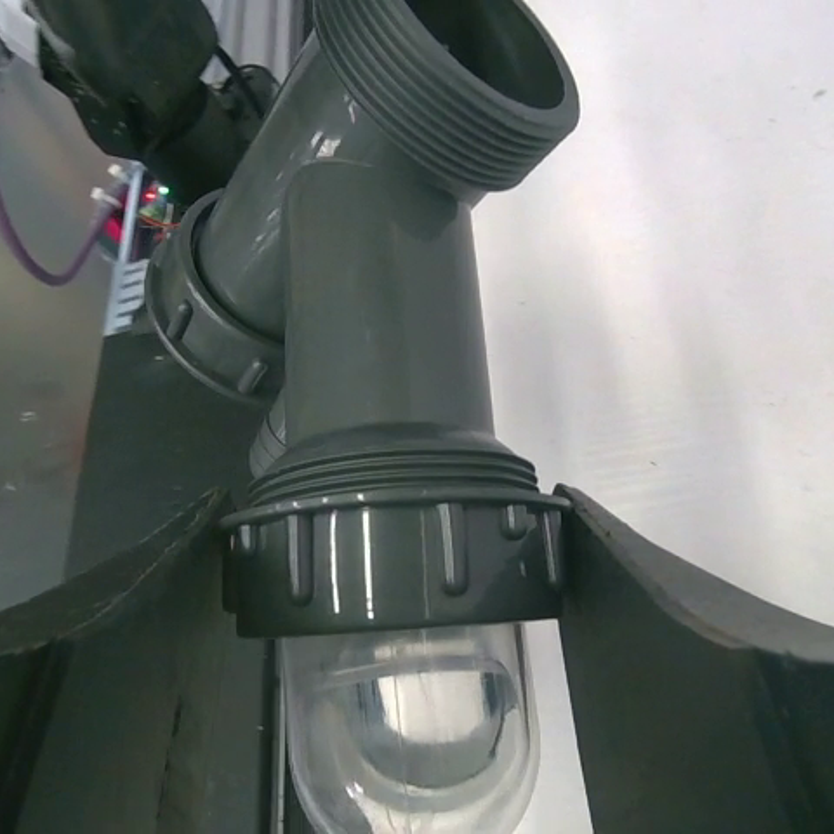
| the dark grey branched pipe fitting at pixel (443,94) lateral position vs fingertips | 8 mm right. |
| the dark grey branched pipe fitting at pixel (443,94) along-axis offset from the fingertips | 42 mm. |
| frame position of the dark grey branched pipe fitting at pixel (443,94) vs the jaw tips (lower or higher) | Higher. |
